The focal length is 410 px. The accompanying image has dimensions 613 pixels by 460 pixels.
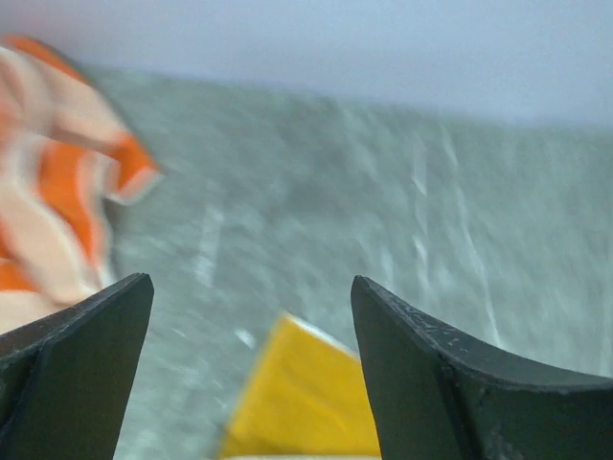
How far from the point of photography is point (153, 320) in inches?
14.81

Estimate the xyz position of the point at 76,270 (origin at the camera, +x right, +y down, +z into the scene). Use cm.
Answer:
(-19.9, 3.5, 33.8)

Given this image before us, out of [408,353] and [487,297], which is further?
[487,297]

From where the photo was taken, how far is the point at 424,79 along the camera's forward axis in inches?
17.48

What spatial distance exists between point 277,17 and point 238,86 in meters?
0.11

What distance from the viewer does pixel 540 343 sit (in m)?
0.46

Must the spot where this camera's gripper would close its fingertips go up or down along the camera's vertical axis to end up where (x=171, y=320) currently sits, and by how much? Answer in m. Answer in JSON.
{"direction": "down", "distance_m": 0.067}

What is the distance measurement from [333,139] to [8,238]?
33.2 centimetres

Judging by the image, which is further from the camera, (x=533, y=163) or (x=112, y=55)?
(x=533, y=163)

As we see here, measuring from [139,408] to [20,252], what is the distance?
171mm

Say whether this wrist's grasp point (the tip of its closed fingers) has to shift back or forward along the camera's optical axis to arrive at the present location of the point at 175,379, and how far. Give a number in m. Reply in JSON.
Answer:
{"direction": "forward", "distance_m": 0.220}

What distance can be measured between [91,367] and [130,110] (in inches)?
15.31

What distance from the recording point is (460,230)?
18.53 inches

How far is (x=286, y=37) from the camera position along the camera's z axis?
38.8 centimetres

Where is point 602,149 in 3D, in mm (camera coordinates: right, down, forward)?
(362, -99, 542)

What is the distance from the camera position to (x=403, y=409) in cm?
9.5

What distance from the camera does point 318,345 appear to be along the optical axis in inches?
15.93

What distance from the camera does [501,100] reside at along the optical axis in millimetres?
480

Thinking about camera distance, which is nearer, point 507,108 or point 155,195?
point 155,195

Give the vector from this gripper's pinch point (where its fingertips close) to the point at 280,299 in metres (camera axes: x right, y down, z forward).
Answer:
(-0.006, 0.050, 0.260)

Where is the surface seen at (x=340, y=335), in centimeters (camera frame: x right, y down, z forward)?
(3.2, 10.4, 41.2)

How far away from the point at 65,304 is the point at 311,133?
298mm

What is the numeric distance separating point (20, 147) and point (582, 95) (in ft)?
1.83

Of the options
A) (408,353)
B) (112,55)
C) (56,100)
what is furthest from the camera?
(112,55)

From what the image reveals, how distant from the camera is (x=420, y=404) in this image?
0.09 meters

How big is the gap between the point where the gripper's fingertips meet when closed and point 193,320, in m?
0.26

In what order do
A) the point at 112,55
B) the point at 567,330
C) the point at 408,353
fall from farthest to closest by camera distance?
1. the point at 567,330
2. the point at 112,55
3. the point at 408,353
